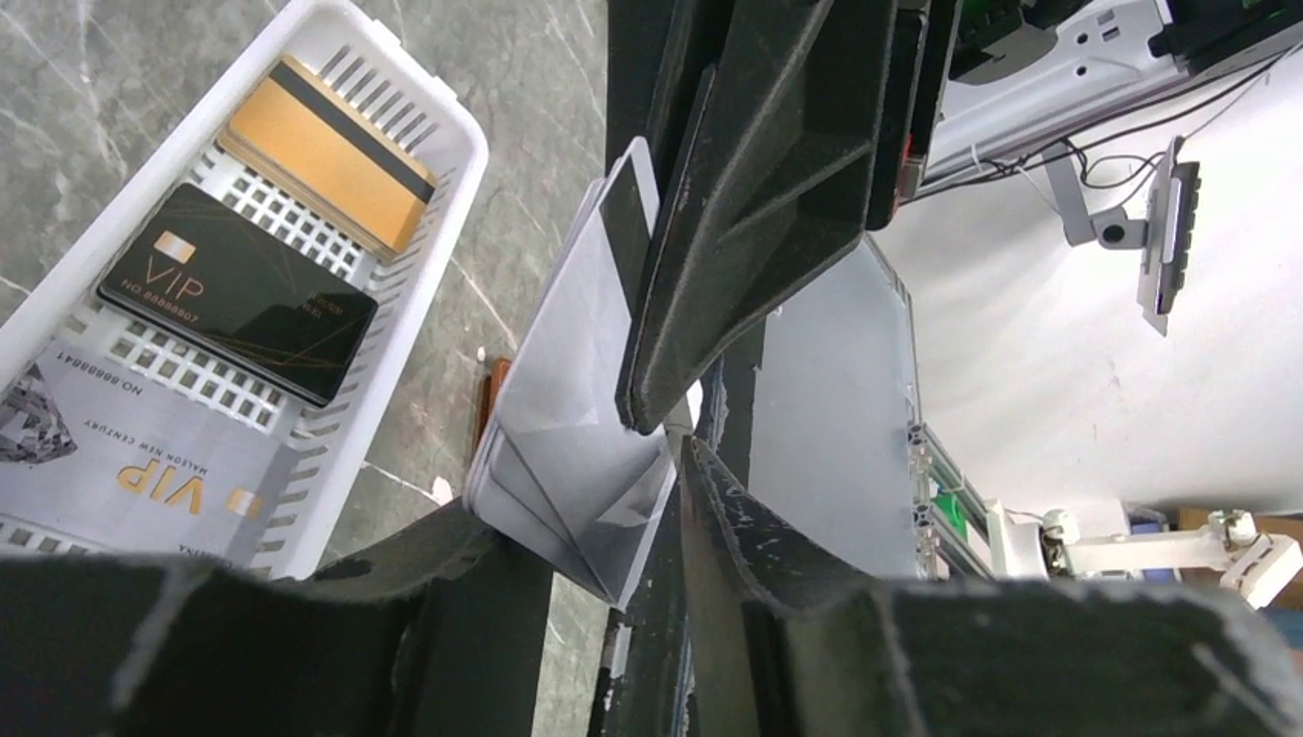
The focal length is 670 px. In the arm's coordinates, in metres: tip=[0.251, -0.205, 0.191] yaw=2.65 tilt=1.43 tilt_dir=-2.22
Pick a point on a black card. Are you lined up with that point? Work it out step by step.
Black card: at (209, 280)
Where the gripper would land if it went straight down: (329, 541)
Error right in the picture ~ -0.058 m
Error up in the picture ~ 0.091 m
Picture right, in the arm's axes = (cos(yaw), sin(yaw)) = (cos(2.65), sin(2.65)) = (-0.882, 0.472)
Picture up, in the arm's axes = (-sin(yaw), cos(yaw)) = (-0.472, -0.882)
Move = error right * picture right + error up * picture up = -0.058 * (-0.882, 0.472) + 0.091 * (-0.472, -0.882) = (0.008, -0.108) m
Target = tip + move = (0.251, -0.205) + (0.008, -0.108) = (0.259, -0.313) m
Distance to move = sqrt(0.008**2 + (-0.108)**2) = 0.108 m
Lined up (within 0.02 m)? 0.108 >= 0.02, so no
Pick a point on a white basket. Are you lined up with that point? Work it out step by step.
White basket: at (323, 31)
Where the gripper would land if it went straight down: (329, 541)
Error right in the picture ~ -0.054 m
Error up in the picture ~ 0.224 m
Picture right, in the arm's axes = (cos(yaw), sin(yaw)) = (cos(2.65), sin(2.65)) = (-0.882, 0.472)
Picture up, in the arm's axes = (-sin(yaw), cos(yaw)) = (-0.472, -0.882)
Move = error right * picture right + error up * picture up = -0.054 * (-0.882, 0.472) + 0.224 * (-0.472, -0.882) = (-0.058, -0.223) m
Target = tip + move = (0.251, -0.205) + (-0.058, -0.223) = (0.193, -0.428) m
Distance to move = sqrt((-0.058)**2 + (-0.223)**2) = 0.230 m
Lined up (within 0.02 m)? 0.230 >= 0.02, so no
